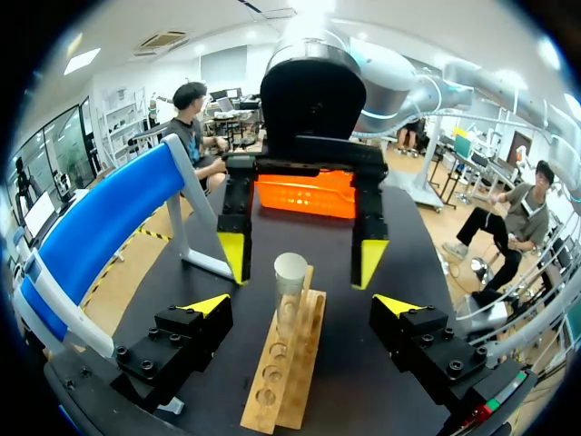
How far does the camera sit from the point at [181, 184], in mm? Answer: 217
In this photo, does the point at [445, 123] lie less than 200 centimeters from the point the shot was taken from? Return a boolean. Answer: false
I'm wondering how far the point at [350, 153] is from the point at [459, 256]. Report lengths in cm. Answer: 199.4
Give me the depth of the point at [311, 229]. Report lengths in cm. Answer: 47.2
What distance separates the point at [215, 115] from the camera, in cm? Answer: 179.1
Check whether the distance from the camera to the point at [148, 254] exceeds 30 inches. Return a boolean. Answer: true
